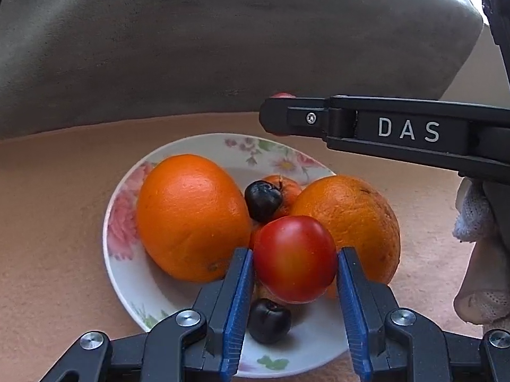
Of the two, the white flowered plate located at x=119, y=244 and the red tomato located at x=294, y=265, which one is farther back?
The white flowered plate
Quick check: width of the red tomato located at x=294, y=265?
2.9 cm
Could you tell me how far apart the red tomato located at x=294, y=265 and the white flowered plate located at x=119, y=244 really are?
11.2 cm
